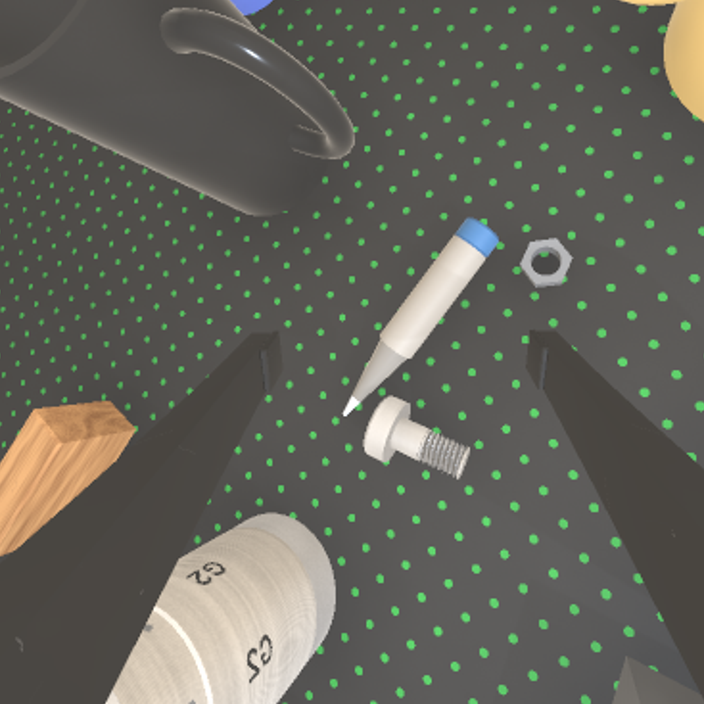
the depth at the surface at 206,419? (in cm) 10.0
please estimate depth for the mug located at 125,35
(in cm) 10.3
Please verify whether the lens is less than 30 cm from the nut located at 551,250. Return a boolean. true
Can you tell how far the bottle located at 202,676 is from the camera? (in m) 0.127
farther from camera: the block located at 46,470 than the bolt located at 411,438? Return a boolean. true
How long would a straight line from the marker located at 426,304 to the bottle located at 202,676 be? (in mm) 121
